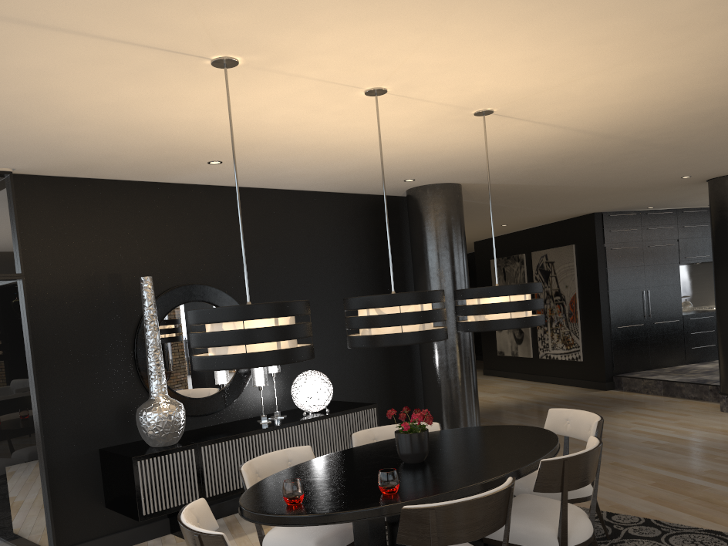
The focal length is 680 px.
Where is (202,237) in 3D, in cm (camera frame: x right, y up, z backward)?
(-132, 28, -560)

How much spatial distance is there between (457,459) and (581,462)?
63 cm

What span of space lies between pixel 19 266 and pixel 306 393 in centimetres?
230

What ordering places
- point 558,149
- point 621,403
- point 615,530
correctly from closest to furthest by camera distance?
point 615,530
point 558,149
point 621,403

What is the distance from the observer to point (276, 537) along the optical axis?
11.7 feet

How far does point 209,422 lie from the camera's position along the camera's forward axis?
5455 millimetres

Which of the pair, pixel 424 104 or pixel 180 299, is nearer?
pixel 424 104

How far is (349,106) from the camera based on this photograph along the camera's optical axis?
3.90 metres

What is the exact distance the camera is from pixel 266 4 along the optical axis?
101 inches

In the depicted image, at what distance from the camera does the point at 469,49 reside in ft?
10.5

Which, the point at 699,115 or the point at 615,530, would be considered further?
the point at 699,115

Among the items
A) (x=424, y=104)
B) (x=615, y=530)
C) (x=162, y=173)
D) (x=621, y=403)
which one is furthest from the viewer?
(x=621, y=403)

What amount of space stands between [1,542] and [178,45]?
350 centimetres

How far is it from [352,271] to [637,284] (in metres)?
5.94

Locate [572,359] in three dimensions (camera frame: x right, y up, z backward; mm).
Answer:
(3419, -1421, -11086)

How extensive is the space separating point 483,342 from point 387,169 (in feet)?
28.5

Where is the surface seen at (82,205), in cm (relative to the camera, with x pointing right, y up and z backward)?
(-203, 48, -498)

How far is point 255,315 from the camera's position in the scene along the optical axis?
2755 mm

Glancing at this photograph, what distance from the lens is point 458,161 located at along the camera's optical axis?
5706mm

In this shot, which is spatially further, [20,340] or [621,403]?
[621,403]

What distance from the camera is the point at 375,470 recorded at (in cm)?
346

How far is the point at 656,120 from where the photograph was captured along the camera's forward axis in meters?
4.92

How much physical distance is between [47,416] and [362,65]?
3.23m
